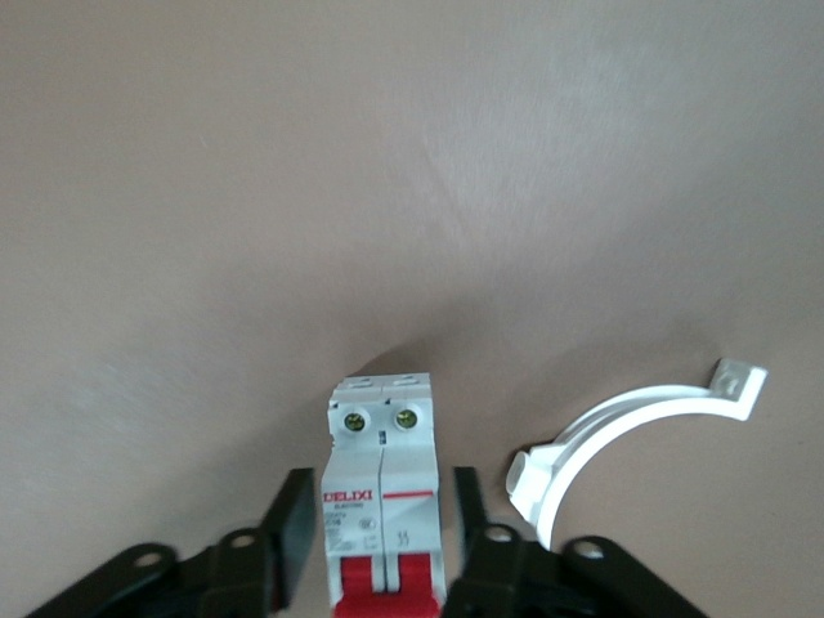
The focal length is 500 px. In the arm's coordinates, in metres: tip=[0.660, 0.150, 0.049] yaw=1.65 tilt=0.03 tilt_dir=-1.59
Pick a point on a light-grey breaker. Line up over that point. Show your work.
Light-grey breaker: at (383, 483)
Spot straight below the gripper: (382, 492)
Offset right in the picture ≈ 0.002 m
Offset up in the picture ≈ 0.011 m
Picture right, in the arm's axes = (cos(yaw), sin(yaw)) = (cos(1.65), sin(1.65)) = (-0.079, 0.997)
Picture up, in the arm's axes = (-sin(yaw), cos(yaw)) = (-0.997, -0.079)
Move = offset right · picture right + offset up · picture up = 0.002 · (-0.079, 0.997) + 0.011 · (-0.997, -0.079) = (-0.011, 0.001) m
New position = tip + move = (0.660, 0.150) + (-0.011, 0.001) = (0.649, 0.151) m
Distance to move = √((-0.011)² + 0.001²) = 0.011 m
Lined up to begin with (within 0.02 m)? 0.011 < 0.02, so yes
